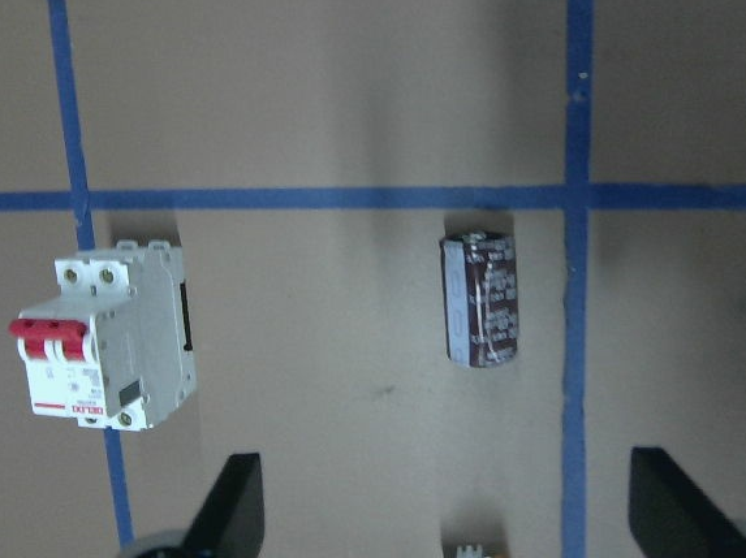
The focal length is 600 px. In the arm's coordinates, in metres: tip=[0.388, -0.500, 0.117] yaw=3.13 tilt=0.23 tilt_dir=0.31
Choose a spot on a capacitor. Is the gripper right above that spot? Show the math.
Capacitor: pixel (479, 299)
Where the gripper would land: (472, 350)
Gap right in the image ≈ 0.004 m
Gap up in the image ≈ 0.022 m
Image right, in the arm's axes = (cos(yaw), sin(yaw)) = (cos(3.13), sin(3.13)) = (-1.000, 0.012)
Image up, in the arm's axes = (-sin(yaw), cos(yaw)) = (-0.012, -1.000)
Move = gap right × image right + gap up × image up = 0.004 × (-1.000, 0.012) + 0.022 × (-0.012, -1.000) = (-0.004, -0.022) m
Target = tip + move = (0.388, -0.500) + (-0.004, -0.022) = (0.384, -0.522) m
Distance to move = √((-0.004)² + (-0.022)²) = 0.022 m
Lined up (within 0.02 m)? 0.022 ≥ 0.02, so no
